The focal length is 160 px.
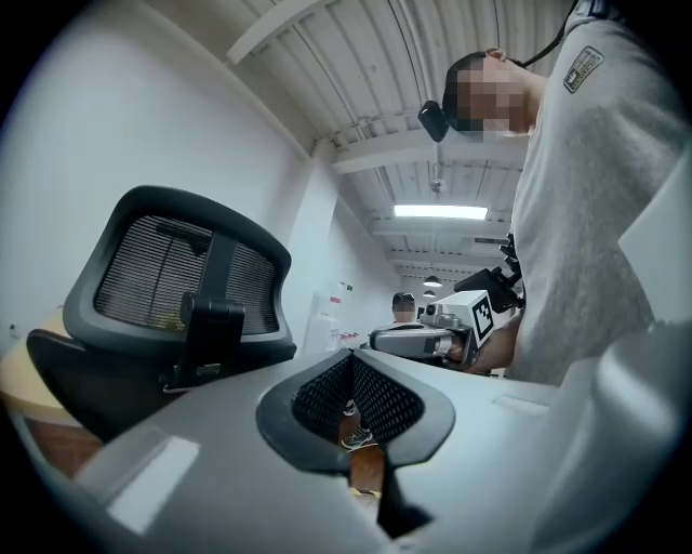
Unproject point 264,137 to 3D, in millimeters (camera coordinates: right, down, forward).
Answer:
(-774, -1238, 1144)

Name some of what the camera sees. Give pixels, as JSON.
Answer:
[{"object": "chair", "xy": [178, 291]}]

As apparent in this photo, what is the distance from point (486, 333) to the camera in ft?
0.61

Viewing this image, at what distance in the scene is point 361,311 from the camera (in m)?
3.51

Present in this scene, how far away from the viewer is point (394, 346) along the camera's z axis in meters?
0.18

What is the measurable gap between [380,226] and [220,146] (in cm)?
297.5

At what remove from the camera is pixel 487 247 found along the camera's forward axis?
2864 mm

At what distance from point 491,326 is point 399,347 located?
15.5 cm

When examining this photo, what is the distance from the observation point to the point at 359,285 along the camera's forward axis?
10.786 ft

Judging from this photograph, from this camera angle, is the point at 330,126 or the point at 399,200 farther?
the point at 399,200

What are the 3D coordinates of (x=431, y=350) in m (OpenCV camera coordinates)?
(0.098, 0.091, 0.171)

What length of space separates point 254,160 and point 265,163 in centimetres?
11.6

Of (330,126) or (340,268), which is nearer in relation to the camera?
(330,126)

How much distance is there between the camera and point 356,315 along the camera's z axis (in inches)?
129.76

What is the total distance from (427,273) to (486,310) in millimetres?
4852

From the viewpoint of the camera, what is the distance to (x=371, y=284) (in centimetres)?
383.3

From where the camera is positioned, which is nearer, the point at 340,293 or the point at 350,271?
the point at 340,293

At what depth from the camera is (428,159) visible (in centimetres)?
134.8
